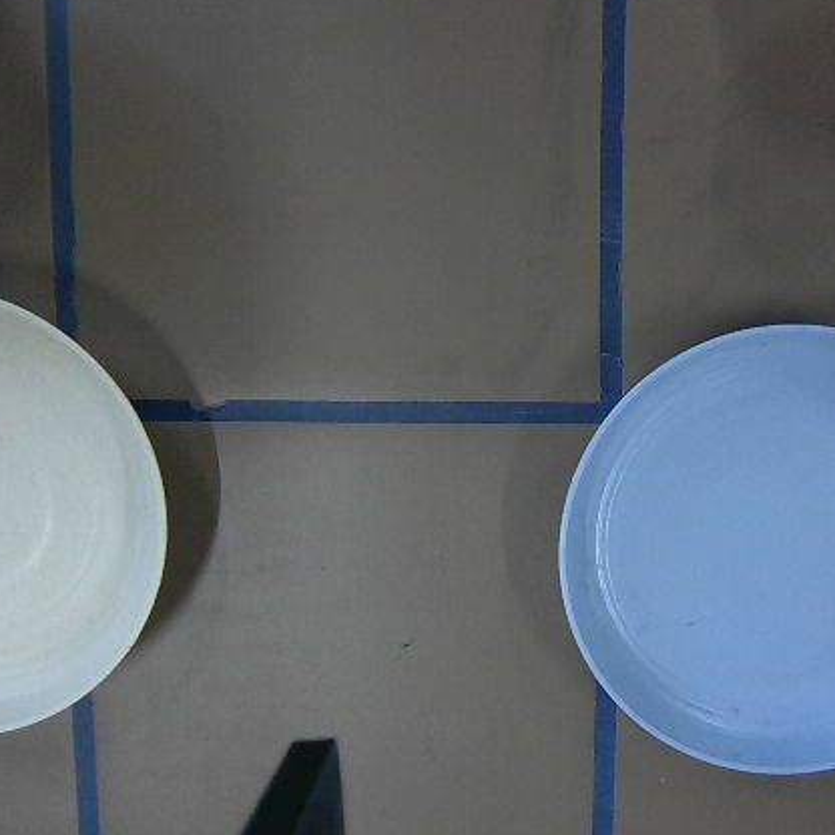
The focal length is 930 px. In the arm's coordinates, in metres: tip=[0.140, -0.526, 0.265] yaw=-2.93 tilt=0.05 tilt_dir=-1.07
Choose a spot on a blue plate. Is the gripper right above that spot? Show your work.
Blue plate: at (789, 538)
Spot straight below the gripper: (587, 522)
Error right in the picture: about 0.093 m
Error up in the picture: about -0.011 m
Picture right, in the arm's axes = (cos(yaw), sin(yaw)) = (cos(-2.93), sin(-2.93)) = (-0.978, -0.210)
Picture up, in the arm's axes = (-sin(yaw), cos(yaw)) = (0.210, -0.978)
Move = error right * picture right + error up * picture up = 0.093 * (-0.978, -0.210) + (-0.011) * (0.210, -0.978) = (-0.093, -0.009) m
Goal = tip + move = (0.140, -0.526) + (-0.093, -0.009) = (0.047, -0.535) m
Distance to move = sqrt((-0.093)^2 + (-0.009)^2) = 0.093 m
Lined up (within 0.02 m)? 0.093 >= 0.02, so no
